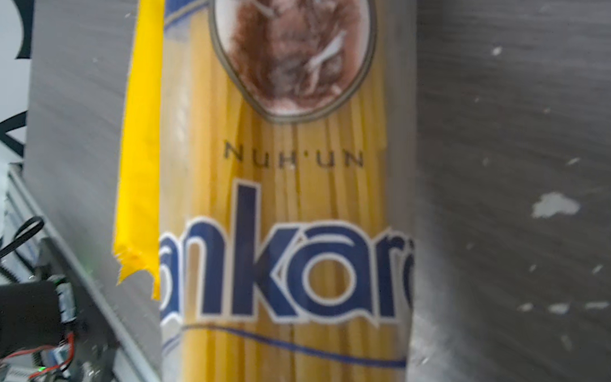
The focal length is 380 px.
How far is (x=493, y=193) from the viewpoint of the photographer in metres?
0.127

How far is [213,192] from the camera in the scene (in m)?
0.068

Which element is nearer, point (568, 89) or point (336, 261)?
point (336, 261)

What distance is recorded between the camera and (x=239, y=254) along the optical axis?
2.58 inches

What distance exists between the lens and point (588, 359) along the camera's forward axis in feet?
0.353

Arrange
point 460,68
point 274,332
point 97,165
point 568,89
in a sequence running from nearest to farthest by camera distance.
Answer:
point 274,332
point 568,89
point 460,68
point 97,165

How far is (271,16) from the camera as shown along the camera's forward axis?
0.259 feet

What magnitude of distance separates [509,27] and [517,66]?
12 mm

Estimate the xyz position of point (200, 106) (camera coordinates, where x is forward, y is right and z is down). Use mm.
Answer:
(73, -20, -14)

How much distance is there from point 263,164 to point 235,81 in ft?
0.053

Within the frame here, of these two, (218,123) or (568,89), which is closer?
(218,123)

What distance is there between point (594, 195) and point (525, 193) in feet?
0.055

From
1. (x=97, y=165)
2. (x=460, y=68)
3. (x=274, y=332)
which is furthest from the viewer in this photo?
(x=97, y=165)

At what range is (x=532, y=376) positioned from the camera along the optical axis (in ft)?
0.380

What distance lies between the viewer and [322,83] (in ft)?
0.247

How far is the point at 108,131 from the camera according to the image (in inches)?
12.91

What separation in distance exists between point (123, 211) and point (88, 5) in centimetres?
25.9

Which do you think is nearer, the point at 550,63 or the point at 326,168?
the point at 326,168

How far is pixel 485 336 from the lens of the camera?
0.412 feet

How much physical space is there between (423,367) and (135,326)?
0.237 meters

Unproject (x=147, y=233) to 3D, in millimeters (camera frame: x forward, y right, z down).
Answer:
(196, -84, 21)

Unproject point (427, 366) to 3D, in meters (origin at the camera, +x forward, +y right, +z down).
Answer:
(0.137, 0.045, 0.062)

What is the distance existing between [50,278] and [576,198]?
16.99 inches
